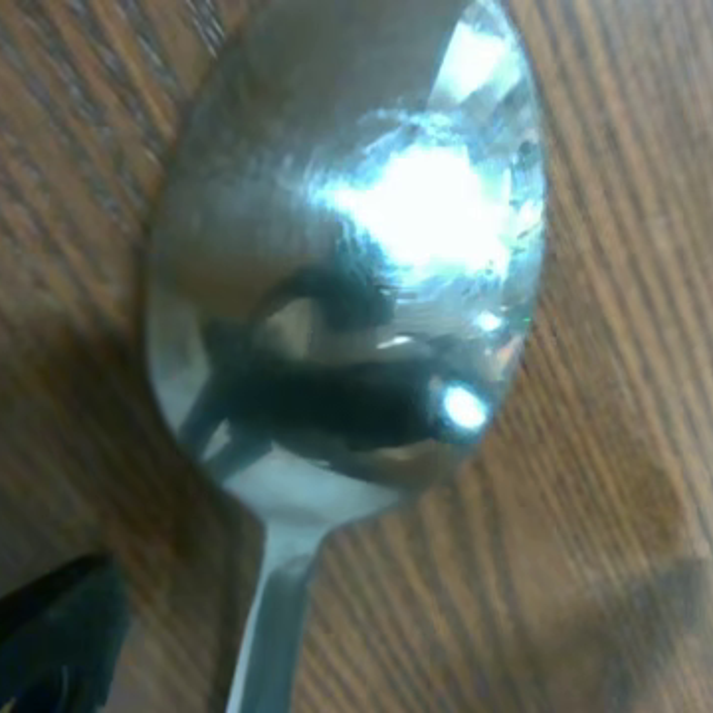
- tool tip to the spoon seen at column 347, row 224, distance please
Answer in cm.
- 5.5 cm
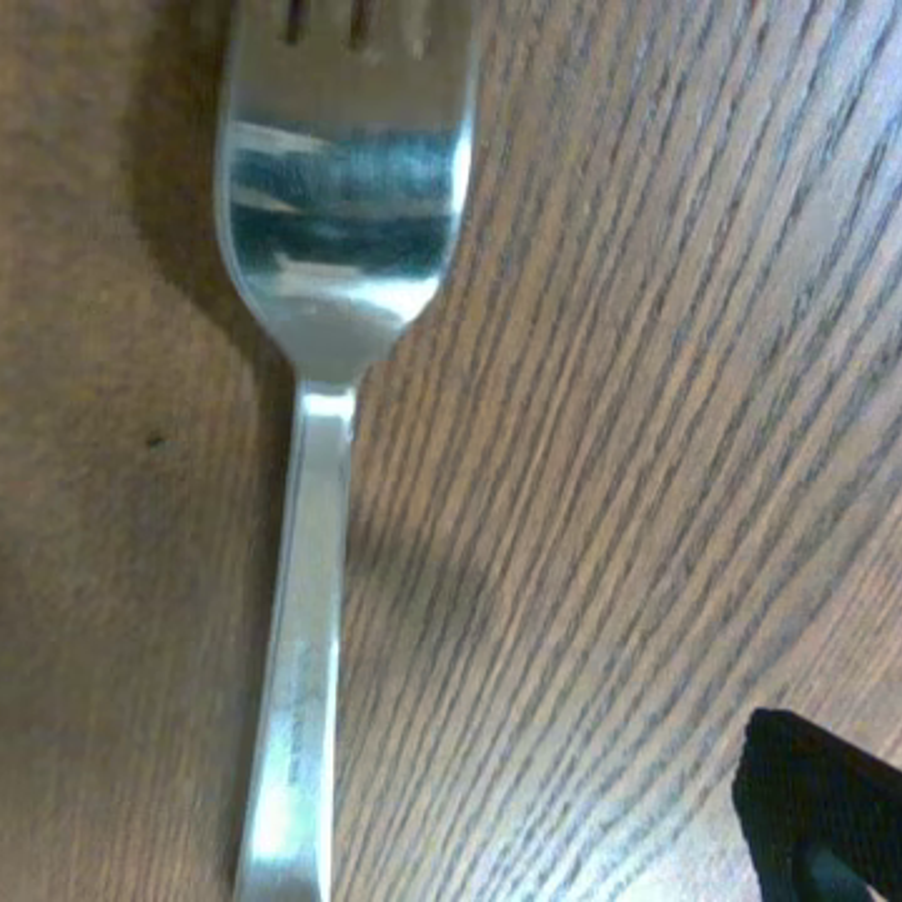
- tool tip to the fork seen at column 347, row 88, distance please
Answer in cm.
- 7.4 cm
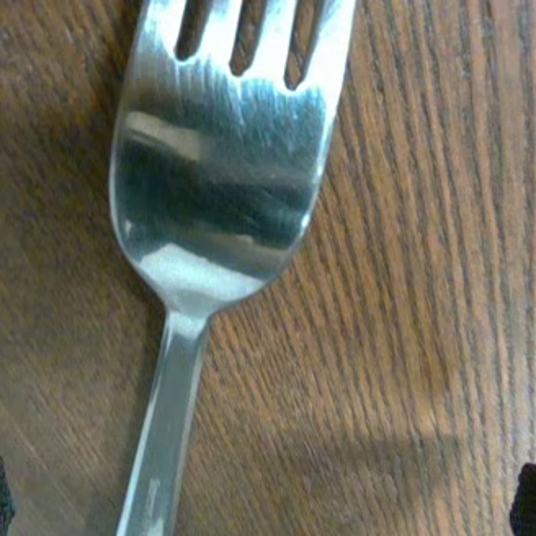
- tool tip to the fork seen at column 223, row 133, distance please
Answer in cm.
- 6.1 cm
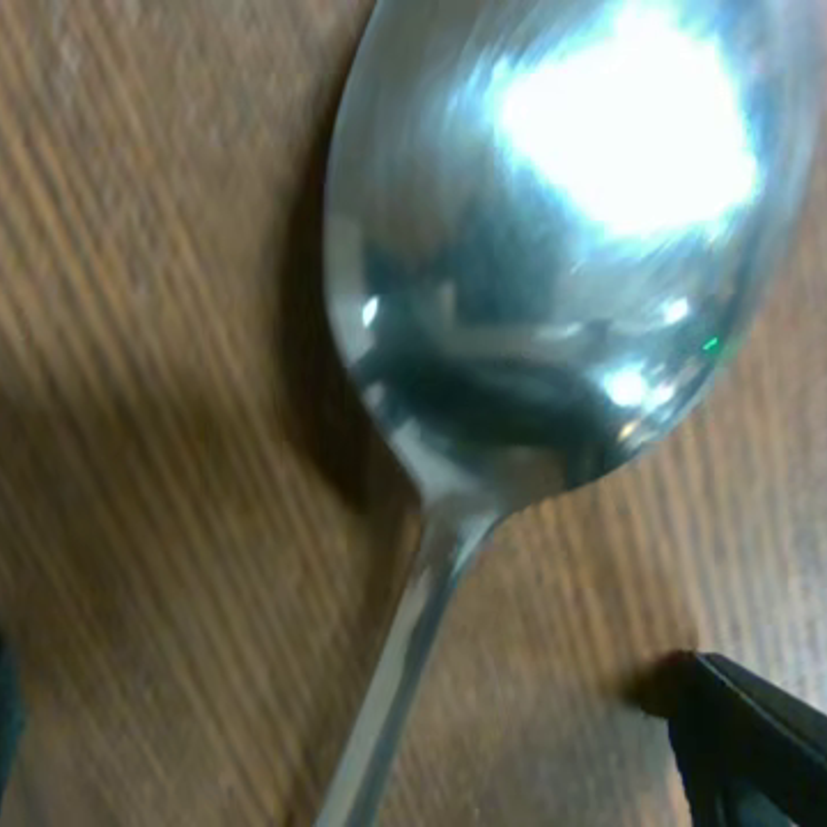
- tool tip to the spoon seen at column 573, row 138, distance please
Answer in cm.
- 6.9 cm
